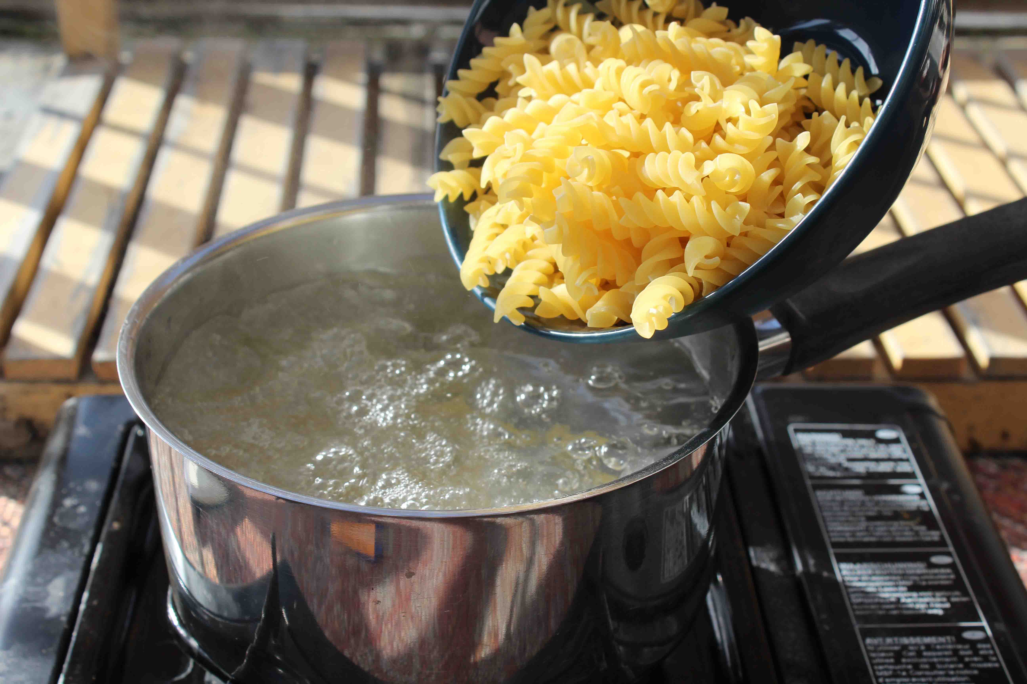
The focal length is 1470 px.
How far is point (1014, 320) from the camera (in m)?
0.647
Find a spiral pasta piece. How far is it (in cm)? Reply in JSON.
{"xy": [684, 214], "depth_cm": 41.3}
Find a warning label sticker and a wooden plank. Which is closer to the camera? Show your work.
Warning label sticker: pixel (905, 588), depth ~ 48.8 cm
Wooden plank: pixel (176, 184), depth ~ 73.1 cm
Compare the depths: 48.8 < 73.1
Closer: warning label sticker
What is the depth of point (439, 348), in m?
0.506
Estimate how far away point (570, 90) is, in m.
0.459
